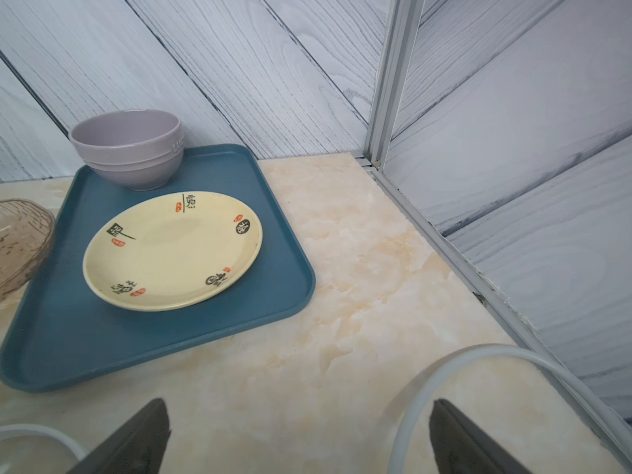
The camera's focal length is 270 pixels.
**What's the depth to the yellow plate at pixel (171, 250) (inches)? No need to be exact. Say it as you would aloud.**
nine inches

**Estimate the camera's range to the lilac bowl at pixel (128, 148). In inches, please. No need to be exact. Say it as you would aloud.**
ten inches

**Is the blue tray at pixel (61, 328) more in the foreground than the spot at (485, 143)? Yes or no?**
yes

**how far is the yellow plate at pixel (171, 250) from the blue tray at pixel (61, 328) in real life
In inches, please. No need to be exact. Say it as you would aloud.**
four inches

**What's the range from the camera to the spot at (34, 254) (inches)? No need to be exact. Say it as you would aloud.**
nine inches

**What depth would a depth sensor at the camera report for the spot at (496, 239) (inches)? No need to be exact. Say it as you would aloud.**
twelve inches

